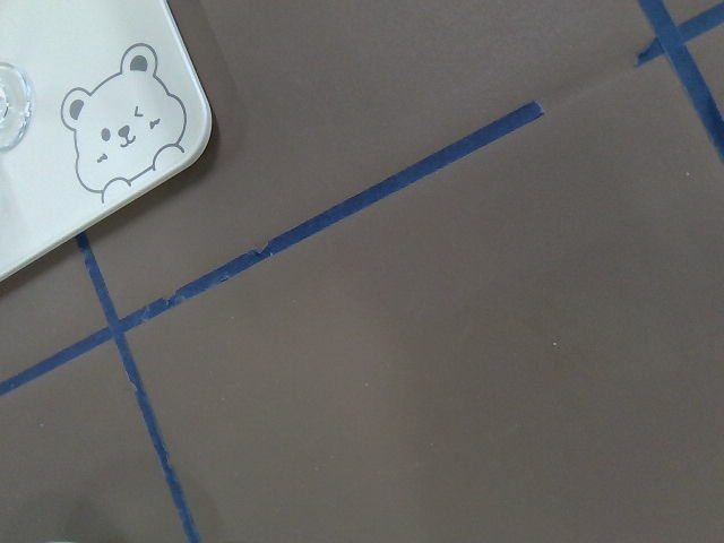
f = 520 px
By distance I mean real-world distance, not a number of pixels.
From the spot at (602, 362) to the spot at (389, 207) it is 149 millimeters.
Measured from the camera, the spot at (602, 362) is 286 millimeters away.
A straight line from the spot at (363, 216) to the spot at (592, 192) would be 131 millimeters long.
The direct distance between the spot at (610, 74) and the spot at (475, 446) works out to 222 millimeters.
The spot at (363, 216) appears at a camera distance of 326 millimeters.
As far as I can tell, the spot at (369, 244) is 325 millimeters from the camera.
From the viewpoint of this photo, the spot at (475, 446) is 307 millimeters away.
